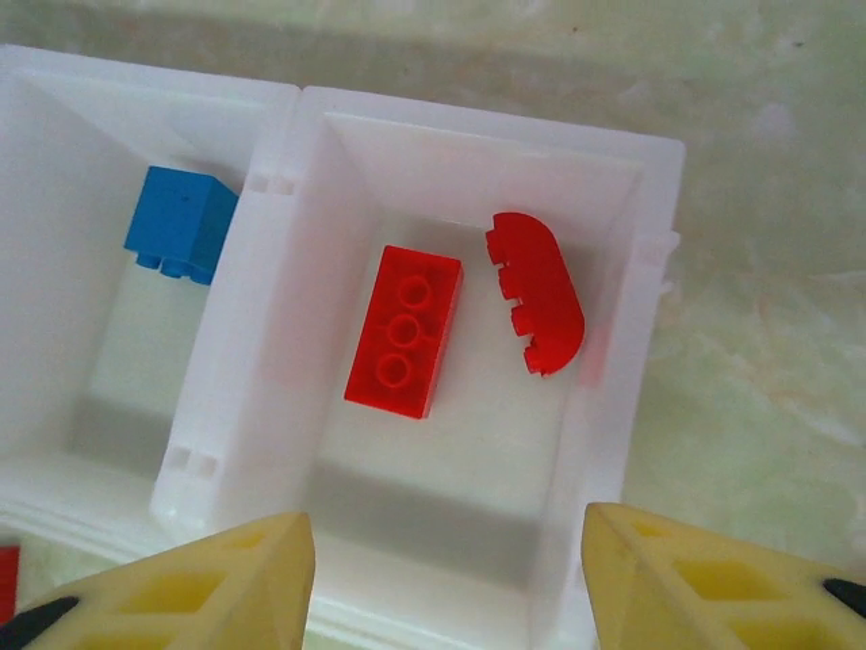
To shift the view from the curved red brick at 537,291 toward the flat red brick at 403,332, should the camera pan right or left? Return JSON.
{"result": "left"}
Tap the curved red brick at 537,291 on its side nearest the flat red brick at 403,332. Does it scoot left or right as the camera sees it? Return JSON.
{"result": "right"}
